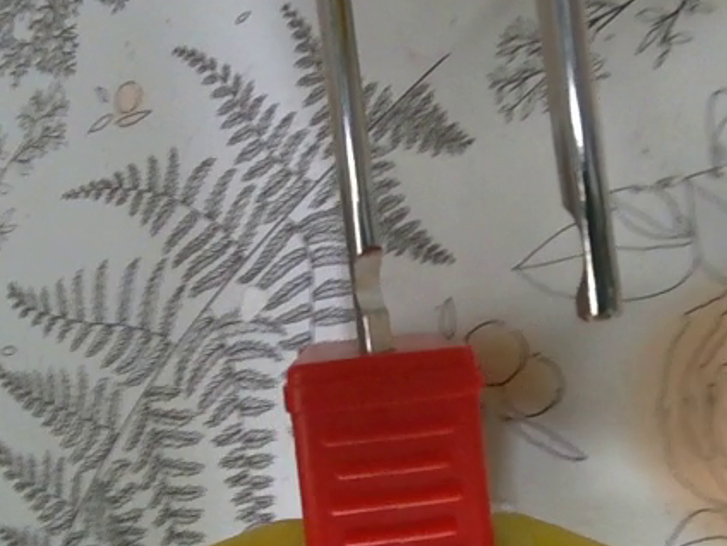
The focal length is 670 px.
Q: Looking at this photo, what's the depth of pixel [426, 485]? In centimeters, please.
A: 7.1 centimeters
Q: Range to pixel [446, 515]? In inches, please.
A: 2.8 inches
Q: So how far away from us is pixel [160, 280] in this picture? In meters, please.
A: 0.141 meters
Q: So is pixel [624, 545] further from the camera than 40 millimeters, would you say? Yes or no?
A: yes
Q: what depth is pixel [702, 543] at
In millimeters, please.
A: 88 millimeters
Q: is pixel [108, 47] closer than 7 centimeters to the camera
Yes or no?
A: no
